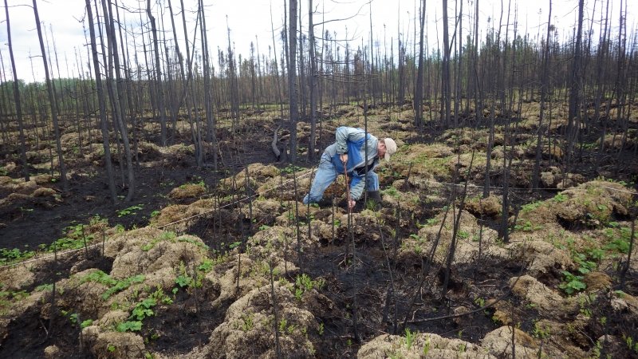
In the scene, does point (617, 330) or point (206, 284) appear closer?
point (617, 330)

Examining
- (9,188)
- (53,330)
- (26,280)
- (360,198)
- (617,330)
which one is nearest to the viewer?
(617,330)

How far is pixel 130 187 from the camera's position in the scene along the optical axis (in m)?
8.28

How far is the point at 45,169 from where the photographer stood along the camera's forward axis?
466 inches

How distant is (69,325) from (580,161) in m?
11.4

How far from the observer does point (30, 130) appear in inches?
766

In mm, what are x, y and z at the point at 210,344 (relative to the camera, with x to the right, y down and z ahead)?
(-912, 1391, 2830)

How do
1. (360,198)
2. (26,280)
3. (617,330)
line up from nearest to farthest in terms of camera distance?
(617,330)
(26,280)
(360,198)

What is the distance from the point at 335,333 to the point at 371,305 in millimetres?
563

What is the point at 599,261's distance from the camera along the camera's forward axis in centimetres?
392

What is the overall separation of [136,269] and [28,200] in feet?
20.3

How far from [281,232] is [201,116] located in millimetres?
20006

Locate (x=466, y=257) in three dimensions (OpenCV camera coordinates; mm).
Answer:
(1802, 952, 4105)

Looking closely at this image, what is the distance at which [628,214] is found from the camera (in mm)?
5383

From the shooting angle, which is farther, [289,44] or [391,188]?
[289,44]

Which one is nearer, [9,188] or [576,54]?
[576,54]

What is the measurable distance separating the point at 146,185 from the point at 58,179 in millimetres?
2940

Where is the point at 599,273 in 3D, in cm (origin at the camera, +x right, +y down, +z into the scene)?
(296, 99, 354)

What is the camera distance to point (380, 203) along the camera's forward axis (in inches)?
243

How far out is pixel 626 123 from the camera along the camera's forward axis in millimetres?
8812

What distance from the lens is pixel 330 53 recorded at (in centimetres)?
2994

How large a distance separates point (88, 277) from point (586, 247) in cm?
603

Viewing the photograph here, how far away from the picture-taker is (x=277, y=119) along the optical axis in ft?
74.7
